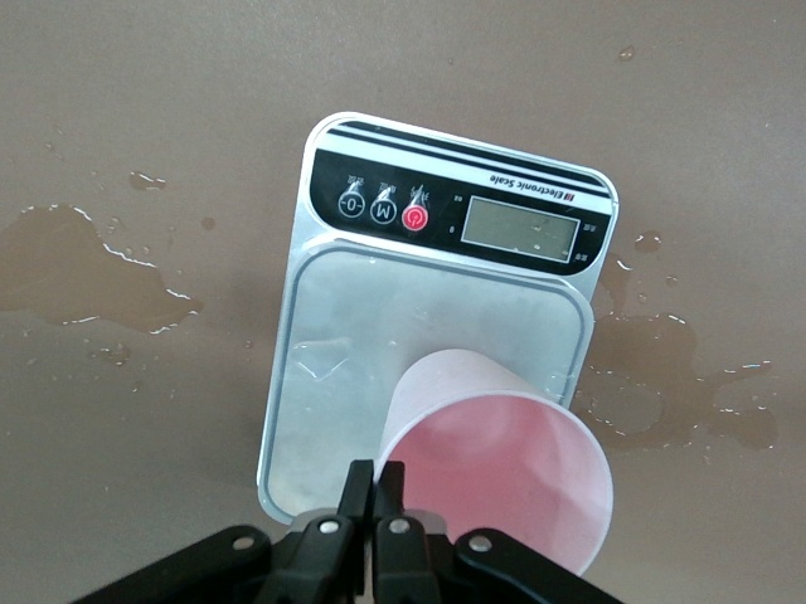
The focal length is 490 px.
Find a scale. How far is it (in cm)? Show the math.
Pixel: (437, 242)
Edges: (281, 311), (583, 357)
Size in the image = √((583 − 281)² + (357 − 311)²) = 305 px
Physical size ≈ 14.5 cm
Distance = focal length × physical size ÷ size in the image = 490 × 14.5 ÷ 305 = 23.3 cm
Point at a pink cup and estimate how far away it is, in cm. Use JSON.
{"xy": [496, 456], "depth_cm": 21.5}
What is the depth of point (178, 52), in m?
0.21
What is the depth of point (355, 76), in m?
0.22
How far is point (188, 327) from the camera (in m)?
0.25
